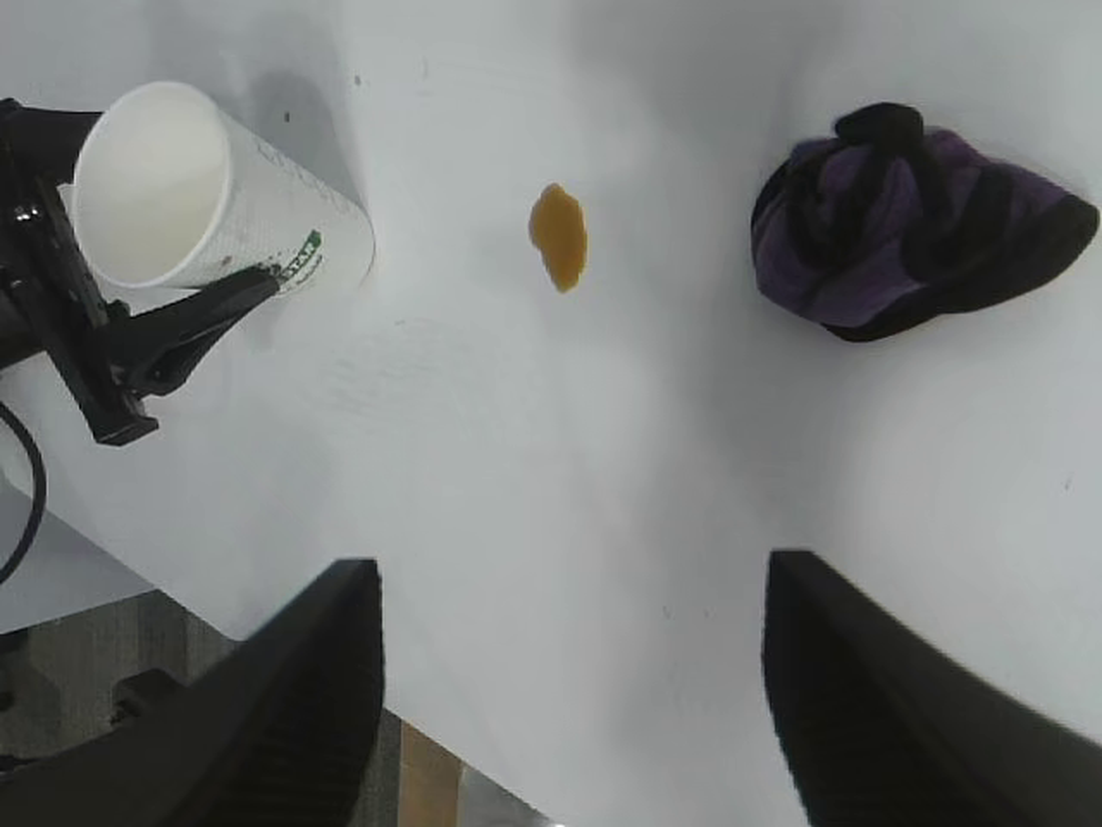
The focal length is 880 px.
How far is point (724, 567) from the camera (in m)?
0.342
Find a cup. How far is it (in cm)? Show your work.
Location: (185, 202)
Edges: (74, 182), (332, 191)
Size in pixels = √((332 − 74)² + (191 − 182)²) = 258 px
Actual size ≈ 10.4 cm
Depth = focal length × actual size / size in pixels = 880 × 10.4 / 258 = 35.5 cm
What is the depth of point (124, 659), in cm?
221.4
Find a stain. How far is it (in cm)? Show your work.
Location: (557, 224)
Edges: (541, 195), (581, 271)
Size in pixels = √((581 − 541)² + (271 − 195)²) = 86 px
Actual size ≈ 3.9 cm
Depth = focal length × actual size / size in pixels = 880 × 3.9 / 86 = 39.9 cm
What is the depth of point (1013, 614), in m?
0.285
